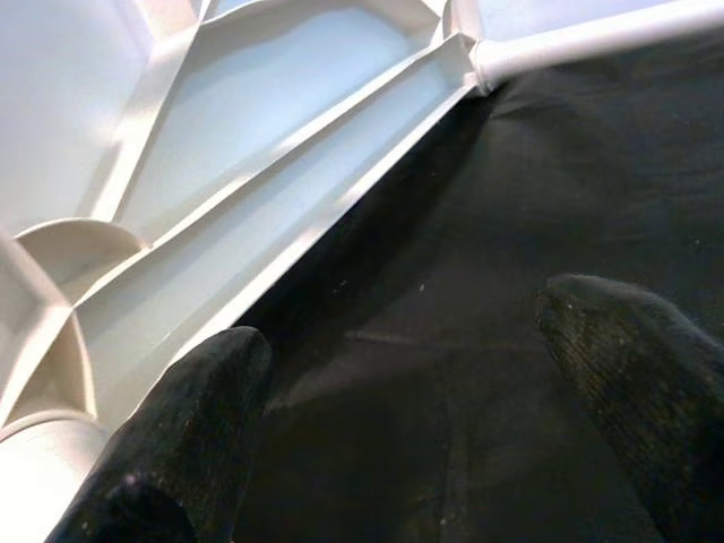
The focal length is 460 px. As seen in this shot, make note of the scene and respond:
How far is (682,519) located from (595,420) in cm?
2.0

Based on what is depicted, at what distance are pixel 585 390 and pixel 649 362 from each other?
0.062ft

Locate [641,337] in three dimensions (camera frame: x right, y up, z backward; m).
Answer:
(0.043, -0.011, -0.070)

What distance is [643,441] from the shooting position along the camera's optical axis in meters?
0.07

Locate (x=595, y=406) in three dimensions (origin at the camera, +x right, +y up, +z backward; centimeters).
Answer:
(4.1, -2.5, -8.1)

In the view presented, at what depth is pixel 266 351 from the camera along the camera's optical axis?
0.10m

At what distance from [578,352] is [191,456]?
0.07 meters

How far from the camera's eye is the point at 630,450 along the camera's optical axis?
72 millimetres

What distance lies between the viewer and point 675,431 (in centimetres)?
6.3

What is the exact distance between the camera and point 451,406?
0.733 feet

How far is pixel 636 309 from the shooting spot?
0.07 metres

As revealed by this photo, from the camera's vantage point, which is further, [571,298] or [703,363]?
[571,298]

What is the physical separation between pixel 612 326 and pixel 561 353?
0.02 m

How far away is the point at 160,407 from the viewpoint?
0.219ft

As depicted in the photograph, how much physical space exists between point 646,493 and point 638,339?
23mm

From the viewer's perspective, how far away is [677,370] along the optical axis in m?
0.06

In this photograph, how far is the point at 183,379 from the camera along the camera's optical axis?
7.2cm

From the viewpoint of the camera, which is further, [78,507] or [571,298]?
[571,298]

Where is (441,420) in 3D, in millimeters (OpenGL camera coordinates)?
(38, -74, -219)

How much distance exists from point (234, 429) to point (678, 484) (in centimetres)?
6.7
